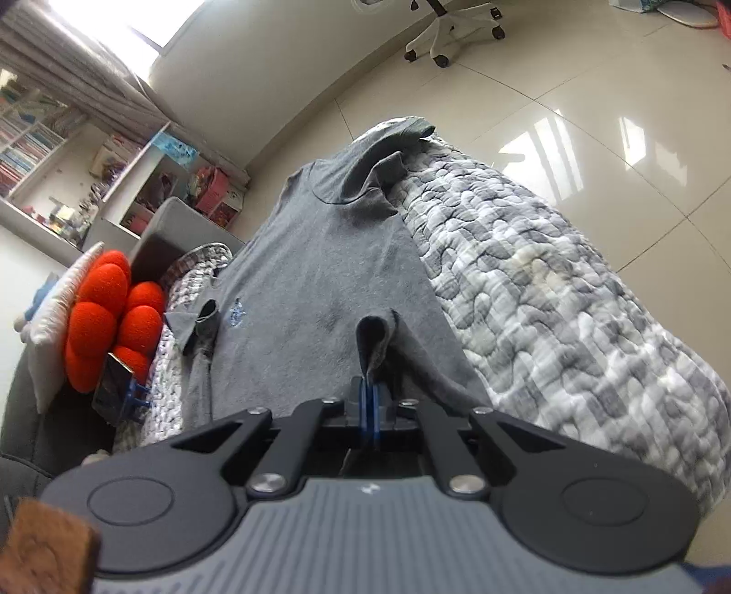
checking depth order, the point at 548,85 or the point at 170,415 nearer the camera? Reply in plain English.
Of the point at 548,85 and the point at 170,415, the lower depth value goes to the point at 170,415.
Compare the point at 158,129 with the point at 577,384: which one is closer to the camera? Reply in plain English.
From the camera's viewpoint, the closer of the point at 158,129 and the point at 577,384 is the point at 577,384.
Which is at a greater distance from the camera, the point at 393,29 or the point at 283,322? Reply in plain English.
In terms of distance to the camera, between the point at 393,29 and the point at 283,322 the larger belongs to the point at 393,29.
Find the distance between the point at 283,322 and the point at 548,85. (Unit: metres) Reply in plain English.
The straight-line distance between the point at 283,322 and the point at 548,85 is 1.005 metres.
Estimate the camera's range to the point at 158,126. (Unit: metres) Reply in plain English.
In camera coordinates, the point at 158,126 has a depth of 1.540 metres.
